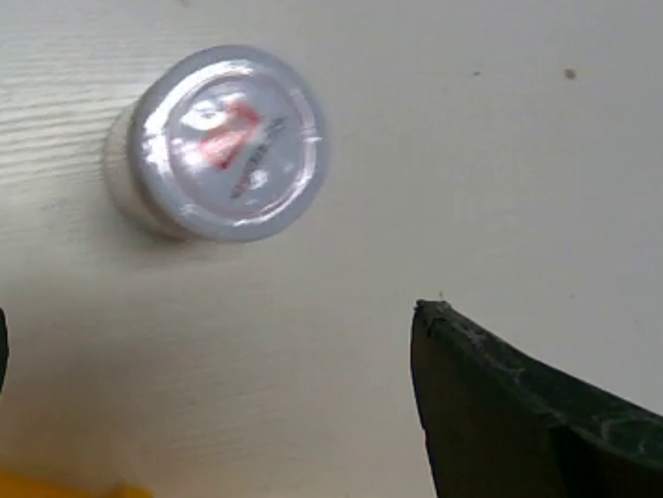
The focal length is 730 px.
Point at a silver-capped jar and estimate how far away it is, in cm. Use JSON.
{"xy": [218, 157], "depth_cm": 22.4}
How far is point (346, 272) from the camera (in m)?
0.340
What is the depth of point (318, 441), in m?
0.337
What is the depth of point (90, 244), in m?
0.307
